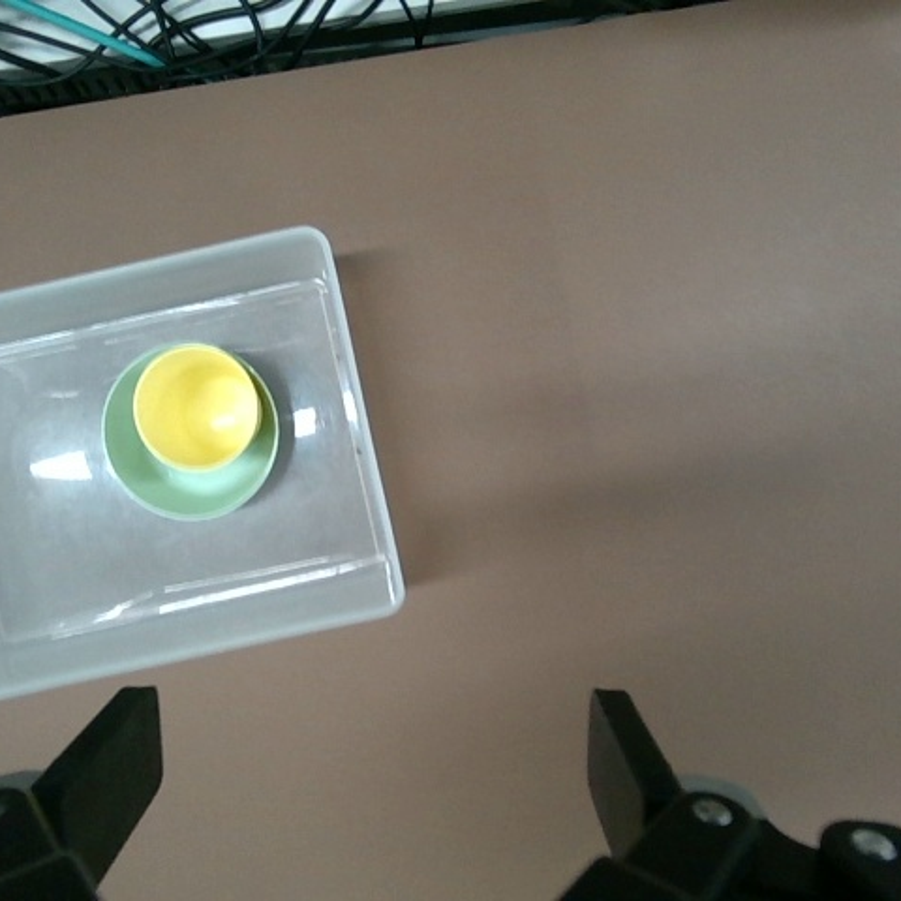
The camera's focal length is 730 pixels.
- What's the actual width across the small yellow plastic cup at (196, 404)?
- About 7.9 centimetres
